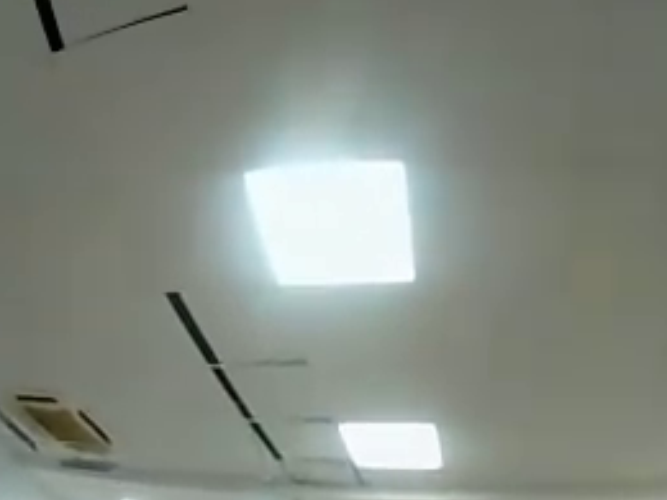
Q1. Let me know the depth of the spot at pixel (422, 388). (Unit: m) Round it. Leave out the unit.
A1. 2.8

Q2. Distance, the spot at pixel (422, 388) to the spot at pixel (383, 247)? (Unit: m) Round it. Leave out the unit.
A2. 1.0

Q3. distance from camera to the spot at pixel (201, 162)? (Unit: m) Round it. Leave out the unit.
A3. 2.0

